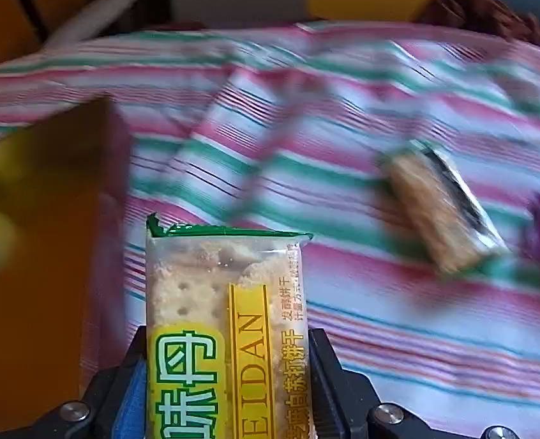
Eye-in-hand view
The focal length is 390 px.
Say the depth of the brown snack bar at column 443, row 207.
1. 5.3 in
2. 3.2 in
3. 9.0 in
3
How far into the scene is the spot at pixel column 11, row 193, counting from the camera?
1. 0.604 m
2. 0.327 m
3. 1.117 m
2
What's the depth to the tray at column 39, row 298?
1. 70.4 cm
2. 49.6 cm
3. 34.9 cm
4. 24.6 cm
4
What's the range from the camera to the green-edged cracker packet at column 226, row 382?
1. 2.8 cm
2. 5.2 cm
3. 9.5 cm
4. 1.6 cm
3
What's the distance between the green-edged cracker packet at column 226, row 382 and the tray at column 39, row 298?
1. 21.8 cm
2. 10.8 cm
1
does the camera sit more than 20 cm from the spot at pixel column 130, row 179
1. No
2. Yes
2
